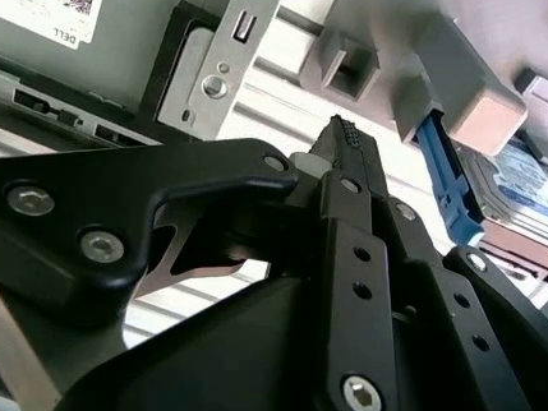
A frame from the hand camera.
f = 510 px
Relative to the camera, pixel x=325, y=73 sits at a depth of thirty-two centimetres.
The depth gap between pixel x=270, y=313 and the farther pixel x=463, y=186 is eighteen centimetres.
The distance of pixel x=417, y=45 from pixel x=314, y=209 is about twenty-seven centimetres.
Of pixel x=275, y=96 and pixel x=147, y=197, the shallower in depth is pixel x=147, y=197.
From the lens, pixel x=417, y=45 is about thirty-four centimetres away.
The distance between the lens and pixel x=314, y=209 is eleven centimetres.
